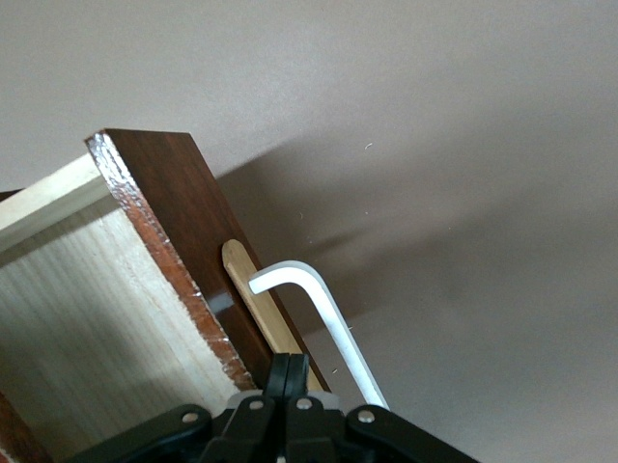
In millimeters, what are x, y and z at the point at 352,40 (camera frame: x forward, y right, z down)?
(289, 32, -151)

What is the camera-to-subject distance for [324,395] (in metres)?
0.137

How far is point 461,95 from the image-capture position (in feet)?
0.959

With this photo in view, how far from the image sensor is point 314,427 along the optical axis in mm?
104

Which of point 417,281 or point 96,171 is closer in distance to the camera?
point 96,171

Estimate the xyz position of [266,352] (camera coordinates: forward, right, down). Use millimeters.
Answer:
(165, -20, 51)

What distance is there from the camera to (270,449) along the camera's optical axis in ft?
0.382

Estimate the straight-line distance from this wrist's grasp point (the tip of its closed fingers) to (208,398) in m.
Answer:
0.092

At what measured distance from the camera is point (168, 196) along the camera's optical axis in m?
0.151

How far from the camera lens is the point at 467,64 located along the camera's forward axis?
287mm

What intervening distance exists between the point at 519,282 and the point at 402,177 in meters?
0.138

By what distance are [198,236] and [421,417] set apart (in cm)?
31.1

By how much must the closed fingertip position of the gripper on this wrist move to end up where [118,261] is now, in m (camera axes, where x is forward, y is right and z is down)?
(0.048, -0.100, -0.047)

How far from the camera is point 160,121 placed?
1.033 feet

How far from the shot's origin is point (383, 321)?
13.47 inches

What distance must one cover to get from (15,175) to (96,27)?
15.2 cm

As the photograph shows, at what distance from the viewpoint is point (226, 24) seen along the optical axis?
0.293 metres

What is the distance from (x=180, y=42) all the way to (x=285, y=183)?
0.140 metres

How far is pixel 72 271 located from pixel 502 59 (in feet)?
1.090

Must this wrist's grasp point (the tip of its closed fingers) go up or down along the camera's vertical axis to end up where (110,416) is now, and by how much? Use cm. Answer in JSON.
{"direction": "down", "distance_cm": 5.5}

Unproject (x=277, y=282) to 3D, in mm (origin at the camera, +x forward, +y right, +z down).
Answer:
(168, -15, 21)

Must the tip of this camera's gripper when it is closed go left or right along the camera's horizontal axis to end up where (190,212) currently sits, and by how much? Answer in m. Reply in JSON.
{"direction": "left", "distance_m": 0.042}

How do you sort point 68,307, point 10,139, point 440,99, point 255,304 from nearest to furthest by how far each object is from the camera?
point 255,304 → point 68,307 → point 440,99 → point 10,139

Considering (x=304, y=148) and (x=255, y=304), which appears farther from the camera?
(x=304, y=148)

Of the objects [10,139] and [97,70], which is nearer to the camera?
[97,70]

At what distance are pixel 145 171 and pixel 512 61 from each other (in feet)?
0.920

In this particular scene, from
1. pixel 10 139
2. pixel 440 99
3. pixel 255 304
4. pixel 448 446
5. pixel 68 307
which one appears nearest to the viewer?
pixel 448 446
